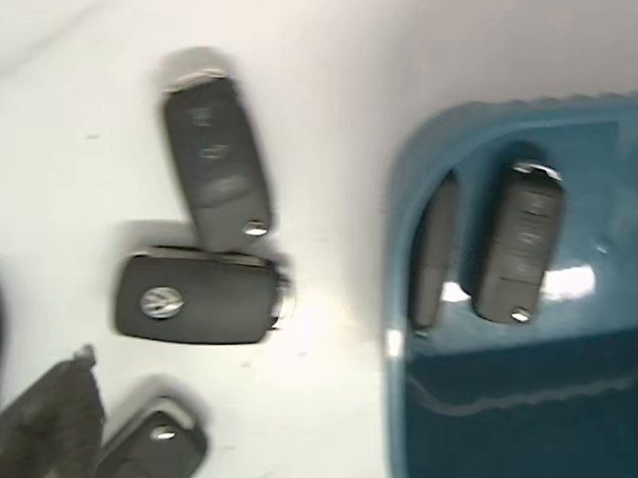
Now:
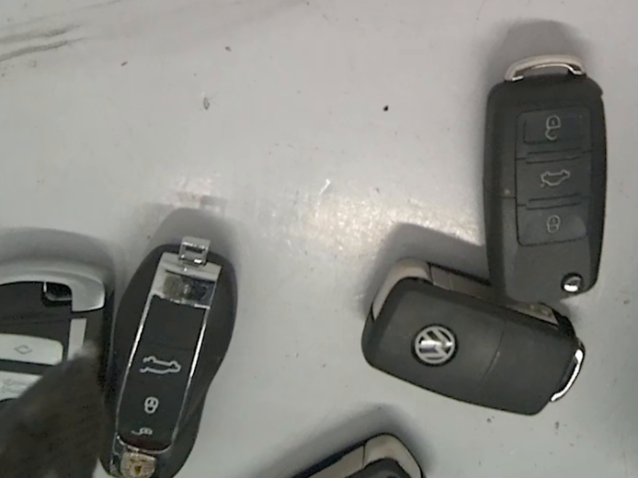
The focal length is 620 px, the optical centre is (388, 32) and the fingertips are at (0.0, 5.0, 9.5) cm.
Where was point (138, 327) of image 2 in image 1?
out of view
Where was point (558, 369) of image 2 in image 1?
[266, 296]
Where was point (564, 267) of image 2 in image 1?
[244, 217]
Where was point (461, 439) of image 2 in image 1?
[228, 387]
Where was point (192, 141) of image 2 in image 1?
out of view
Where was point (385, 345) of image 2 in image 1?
[124, 313]
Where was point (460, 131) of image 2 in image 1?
[151, 140]
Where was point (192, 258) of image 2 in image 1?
out of view
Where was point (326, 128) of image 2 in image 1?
[48, 162]
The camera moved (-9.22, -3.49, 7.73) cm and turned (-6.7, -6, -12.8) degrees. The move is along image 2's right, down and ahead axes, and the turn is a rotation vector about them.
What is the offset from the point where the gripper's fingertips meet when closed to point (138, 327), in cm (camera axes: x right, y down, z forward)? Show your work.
In image 1: out of view, so can't triangulate
Depth ≈ 17.0 cm
Right of the camera ≈ -6.9 cm
Down from the camera ≈ 7.6 cm
From the fingertips = (right, down, depth) − fingertips = (-6.9, 7.6, 17.0) − (0.0, 5.0, 9.5) = (-6.9, 2.6, 7.5) cm
If I closed now, would that point be between the fingertips? no
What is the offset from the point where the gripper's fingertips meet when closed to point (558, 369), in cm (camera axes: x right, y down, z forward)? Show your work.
In image 1: (266, 296)
Lens distortion: small
Corrected for the turn = (266, 296) rotated by (6.7, 6, 12.8) degrees = (291, 186)
Parallax in x = 291 − 558 = -267 px
Pixels from centre = 291 − 388 = -97 px
Depth = (focal length × move right − pixels from centre × move ahead) / parallax = (620 × (-9.22) − (-97) × 7.73) / (-267) = (-5716.4 − (-749.81)) / (-267) = -4966.59 / (-267) = 18.6 cm
Right of the camera ≈ 5.1 cm
Down from the camera ≈ 9.5 cm
From the fingertips = (right, down, depth) − fingertips = (5.1, 9.5, 18.6) − (0.0, 5.0, 9.5) = (5.1, 4.5, 9.1) cm
If I closed now, would that point be between the fingertips? no
